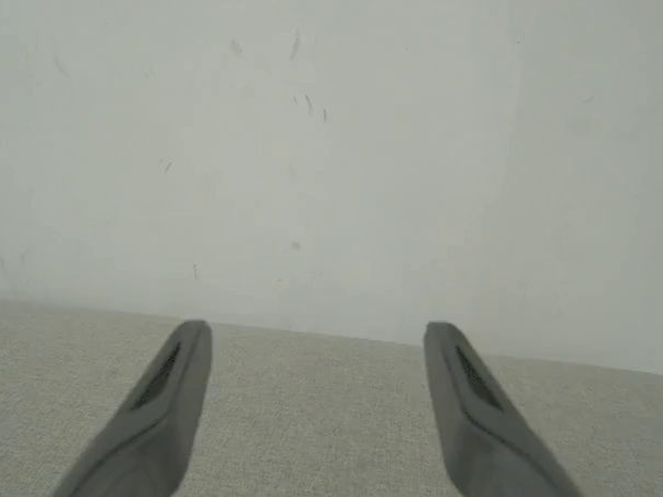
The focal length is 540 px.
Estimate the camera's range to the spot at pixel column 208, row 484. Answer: Roughly 28.7cm.
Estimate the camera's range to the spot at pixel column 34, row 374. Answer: Roughly 38.6cm.
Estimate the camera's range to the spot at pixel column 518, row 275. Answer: Roughly 62.1cm.
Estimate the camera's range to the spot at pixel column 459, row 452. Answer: Roughly 8.5cm.
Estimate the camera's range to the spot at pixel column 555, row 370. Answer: Roughly 46.8cm.
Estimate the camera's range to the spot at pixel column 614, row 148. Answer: Roughly 57.3cm.
